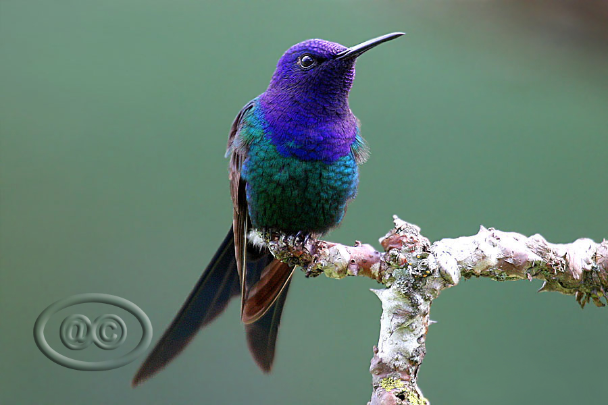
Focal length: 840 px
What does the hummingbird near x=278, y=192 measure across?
1.5 inches.
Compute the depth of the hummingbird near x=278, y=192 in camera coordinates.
10.1 inches.
